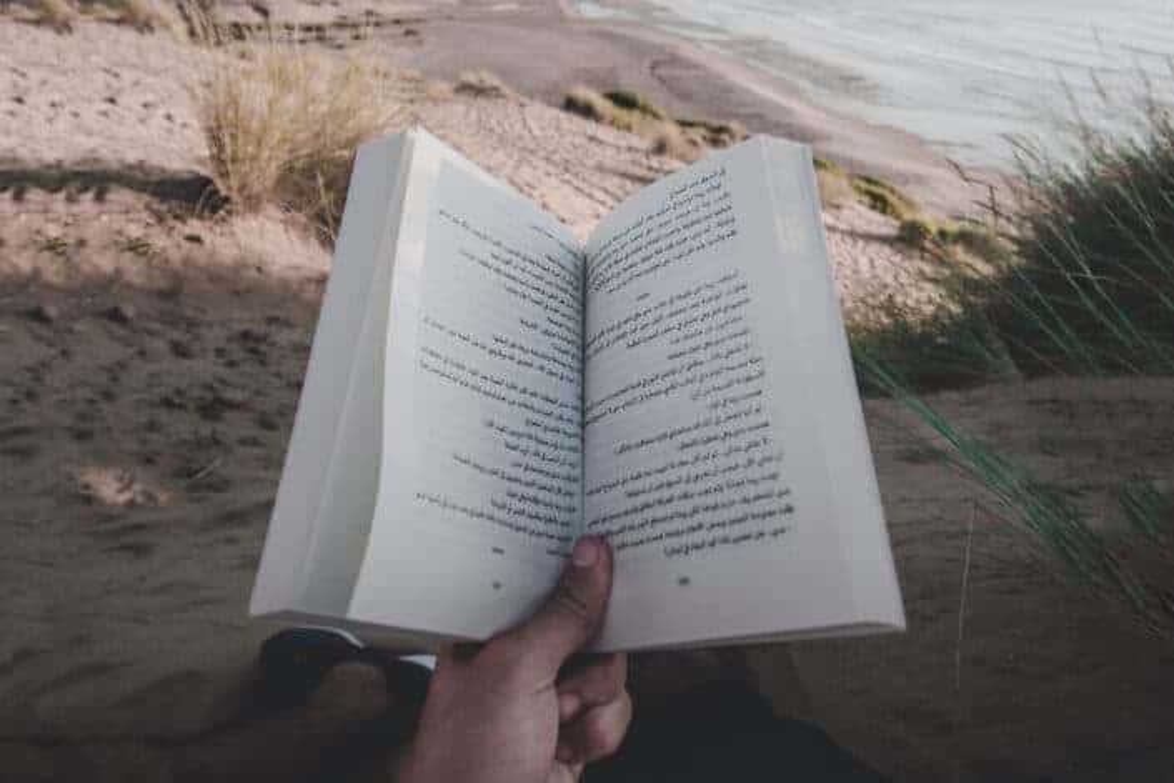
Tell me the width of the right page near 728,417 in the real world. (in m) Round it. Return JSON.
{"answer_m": 0.11}
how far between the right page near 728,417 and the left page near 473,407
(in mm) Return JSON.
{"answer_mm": 103}
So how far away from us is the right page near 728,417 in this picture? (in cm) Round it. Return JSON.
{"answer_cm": 64}
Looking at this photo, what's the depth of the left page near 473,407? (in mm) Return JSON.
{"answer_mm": 655}
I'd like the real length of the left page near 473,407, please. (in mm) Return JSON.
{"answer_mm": 188}
